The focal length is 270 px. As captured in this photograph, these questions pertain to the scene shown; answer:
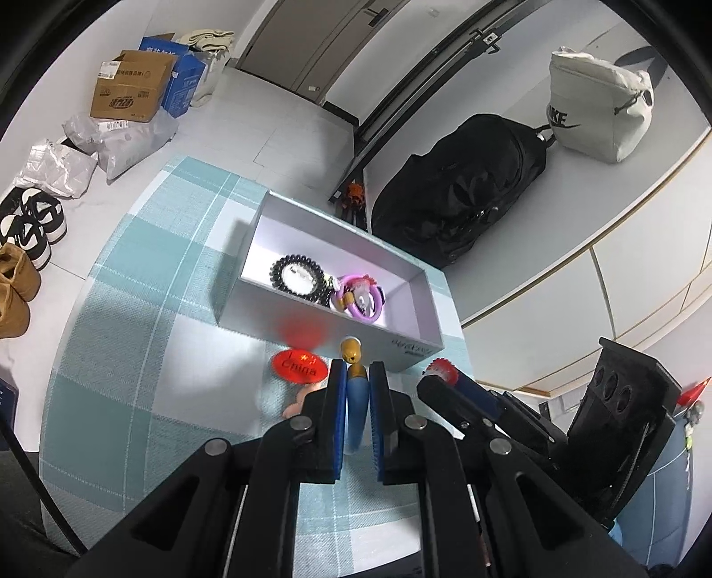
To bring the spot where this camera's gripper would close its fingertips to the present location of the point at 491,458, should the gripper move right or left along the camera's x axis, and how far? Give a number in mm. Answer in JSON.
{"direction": "right", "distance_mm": 37}

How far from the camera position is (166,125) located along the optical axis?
665 millimetres

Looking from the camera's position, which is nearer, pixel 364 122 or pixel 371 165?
pixel 371 165

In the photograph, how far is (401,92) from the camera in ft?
5.084

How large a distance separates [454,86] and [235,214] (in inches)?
48.28

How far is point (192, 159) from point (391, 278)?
273mm

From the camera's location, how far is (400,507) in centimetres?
18.7

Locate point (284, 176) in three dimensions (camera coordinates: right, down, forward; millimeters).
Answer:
(-307, -550, 1068)

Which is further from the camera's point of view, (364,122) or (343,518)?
(364,122)

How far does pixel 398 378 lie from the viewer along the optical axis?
0.269 meters

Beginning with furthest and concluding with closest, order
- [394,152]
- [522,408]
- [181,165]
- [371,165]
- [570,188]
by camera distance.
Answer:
1. [371,165]
2. [394,152]
3. [570,188]
4. [181,165]
5. [522,408]

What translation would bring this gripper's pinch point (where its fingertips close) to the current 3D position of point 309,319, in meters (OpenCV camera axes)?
(-0.031, -0.024, 0.051)

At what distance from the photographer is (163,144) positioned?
0.713m

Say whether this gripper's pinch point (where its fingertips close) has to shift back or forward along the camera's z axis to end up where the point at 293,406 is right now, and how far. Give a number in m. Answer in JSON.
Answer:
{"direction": "forward", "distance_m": 0.046}

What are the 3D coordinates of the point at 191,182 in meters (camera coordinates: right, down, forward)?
(-0.172, -0.127, 0.230)

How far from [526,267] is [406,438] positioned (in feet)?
1.668

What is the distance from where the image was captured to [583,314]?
0.552m

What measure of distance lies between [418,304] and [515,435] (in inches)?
6.35

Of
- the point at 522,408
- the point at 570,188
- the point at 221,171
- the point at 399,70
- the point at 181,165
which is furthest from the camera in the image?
the point at 399,70

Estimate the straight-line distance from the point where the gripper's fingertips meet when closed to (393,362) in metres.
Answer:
0.124

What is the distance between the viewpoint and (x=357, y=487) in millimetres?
179

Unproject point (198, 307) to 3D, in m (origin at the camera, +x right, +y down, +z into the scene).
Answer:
(-0.118, 0.003, 0.182)

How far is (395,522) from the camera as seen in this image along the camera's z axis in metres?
0.175

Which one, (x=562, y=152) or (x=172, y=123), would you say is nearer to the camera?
(x=562, y=152)

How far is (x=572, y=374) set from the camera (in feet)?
3.541

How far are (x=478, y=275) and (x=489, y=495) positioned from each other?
565mm

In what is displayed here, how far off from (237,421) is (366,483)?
112mm
